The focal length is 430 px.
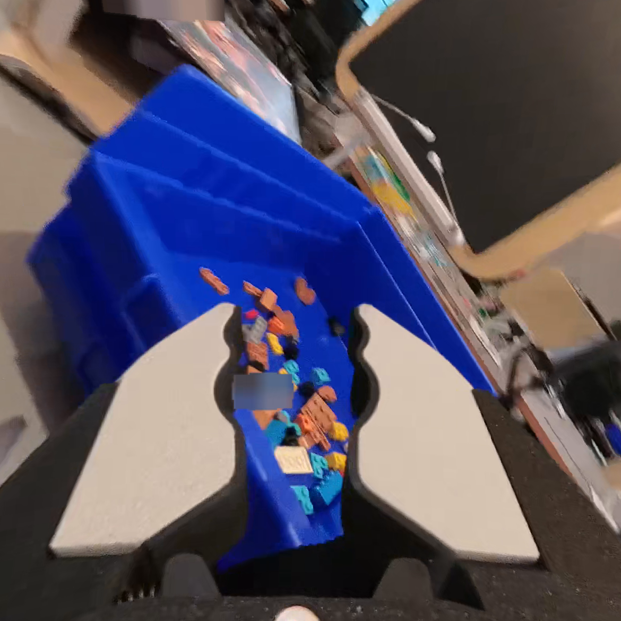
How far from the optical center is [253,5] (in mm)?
3473

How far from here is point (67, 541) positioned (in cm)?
5.9

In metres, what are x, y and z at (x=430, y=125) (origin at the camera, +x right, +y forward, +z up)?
(0.137, 0.518, 0.211)

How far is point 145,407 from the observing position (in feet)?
0.277

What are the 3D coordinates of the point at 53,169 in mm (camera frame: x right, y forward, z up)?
(-183, 305, 98)

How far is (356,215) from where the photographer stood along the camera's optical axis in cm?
41.4

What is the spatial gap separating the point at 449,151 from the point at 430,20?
153mm

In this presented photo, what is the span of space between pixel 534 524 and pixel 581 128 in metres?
0.541

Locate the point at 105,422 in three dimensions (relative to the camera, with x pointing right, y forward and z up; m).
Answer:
(-0.040, 0.080, -0.022)

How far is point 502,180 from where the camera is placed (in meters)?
0.498

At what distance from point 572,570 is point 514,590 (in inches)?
0.40

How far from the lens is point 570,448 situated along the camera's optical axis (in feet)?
5.711

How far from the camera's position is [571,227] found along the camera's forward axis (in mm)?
481

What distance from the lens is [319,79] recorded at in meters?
3.952

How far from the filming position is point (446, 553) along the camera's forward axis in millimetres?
61
